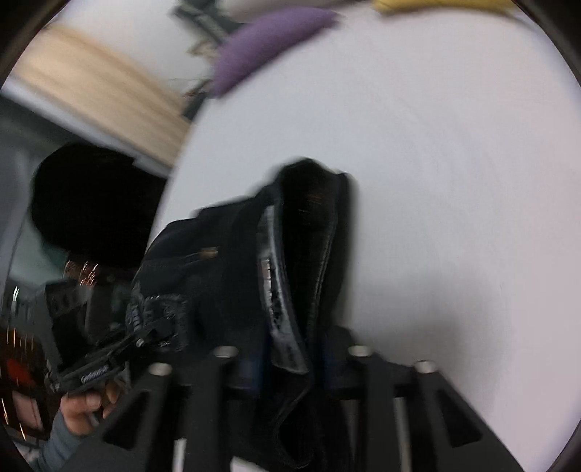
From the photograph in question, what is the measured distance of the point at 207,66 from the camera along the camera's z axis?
105.8 centimetres

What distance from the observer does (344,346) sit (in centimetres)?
8.8

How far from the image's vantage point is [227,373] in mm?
73

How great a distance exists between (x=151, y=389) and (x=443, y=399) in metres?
0.102

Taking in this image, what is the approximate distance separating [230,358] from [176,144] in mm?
1477

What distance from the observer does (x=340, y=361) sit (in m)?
0.079

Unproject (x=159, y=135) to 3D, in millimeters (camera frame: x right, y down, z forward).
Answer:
(-802, -682, 1070)

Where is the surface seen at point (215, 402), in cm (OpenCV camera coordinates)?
(-2.3, 4.8, 5.4)

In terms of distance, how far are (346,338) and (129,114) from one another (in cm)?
148.7

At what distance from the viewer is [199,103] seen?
1084mm

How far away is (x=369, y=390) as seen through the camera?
0.059 meters

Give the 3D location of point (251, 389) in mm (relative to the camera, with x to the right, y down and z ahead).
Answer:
(-14, 50, 66)

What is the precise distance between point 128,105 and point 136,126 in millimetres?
167

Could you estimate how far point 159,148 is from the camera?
107.7cm

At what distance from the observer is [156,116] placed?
3.400ft

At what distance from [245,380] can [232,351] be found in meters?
0.017

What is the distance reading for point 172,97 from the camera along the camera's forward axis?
113.3cm
